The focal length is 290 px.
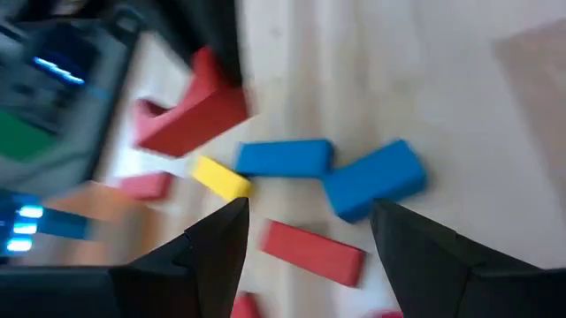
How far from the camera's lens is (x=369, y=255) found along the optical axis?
7.54 inches

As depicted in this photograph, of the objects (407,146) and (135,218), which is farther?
(135,218)

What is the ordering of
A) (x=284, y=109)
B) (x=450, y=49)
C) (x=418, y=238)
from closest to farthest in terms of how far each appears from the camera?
(x=418, y=238), (x=450, y=49), (x=284, y=109)

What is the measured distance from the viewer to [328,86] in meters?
0.268

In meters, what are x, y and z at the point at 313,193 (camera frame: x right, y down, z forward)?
(0.022, 0.025, 0.231)

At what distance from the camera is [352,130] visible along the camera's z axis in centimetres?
23.7

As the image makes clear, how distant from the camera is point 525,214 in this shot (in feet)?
0.519

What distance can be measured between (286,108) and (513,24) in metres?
0.187

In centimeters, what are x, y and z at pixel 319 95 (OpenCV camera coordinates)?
(3.2, -6.2, 26.9)

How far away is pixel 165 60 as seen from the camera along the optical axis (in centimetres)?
46.4

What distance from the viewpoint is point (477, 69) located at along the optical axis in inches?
8.02

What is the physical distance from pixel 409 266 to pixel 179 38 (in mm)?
133

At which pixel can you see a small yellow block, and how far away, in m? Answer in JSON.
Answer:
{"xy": [221, 177], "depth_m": 0.270}

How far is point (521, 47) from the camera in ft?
0.638

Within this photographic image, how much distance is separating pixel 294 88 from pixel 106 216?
23.4 cm

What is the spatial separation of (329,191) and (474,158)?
0.095m

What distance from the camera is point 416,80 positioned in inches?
8.84

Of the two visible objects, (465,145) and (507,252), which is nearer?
(507,252)
